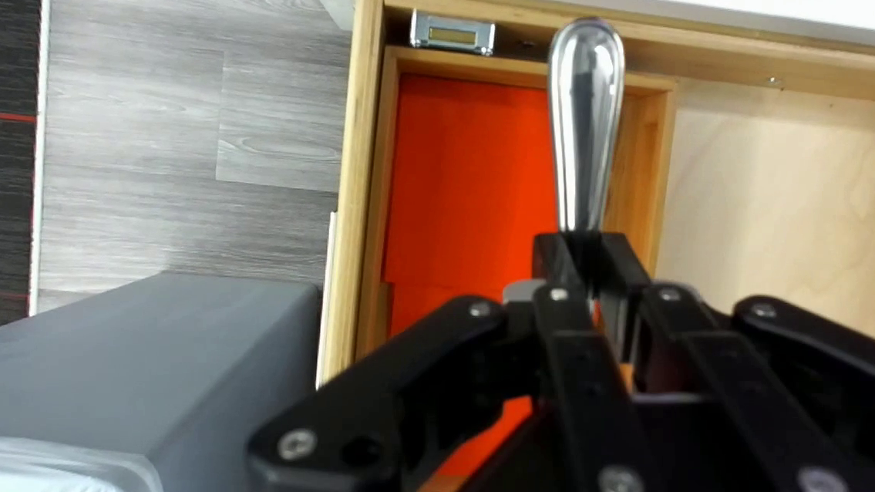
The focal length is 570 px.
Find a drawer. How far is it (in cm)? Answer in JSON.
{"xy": [802, 183], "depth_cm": 37.2}
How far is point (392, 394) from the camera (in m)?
0.094
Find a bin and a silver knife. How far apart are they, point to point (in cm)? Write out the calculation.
Bin: pixel (62, 469), depth ≈ 36.2 cm
Silver knife: pixel (586, 121), depth ≈ 15.9 cm
Gap in the image plane ≈ 35.3 cm
Depth gap = 36.2 - 15.9 = 20.3 cm
Straight-line distance = √(gap in the image plane² + depth gap²) = √(35.3² + 20.3²) = 40.7 cm
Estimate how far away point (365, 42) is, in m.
0.262
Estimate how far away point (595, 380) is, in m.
0.091
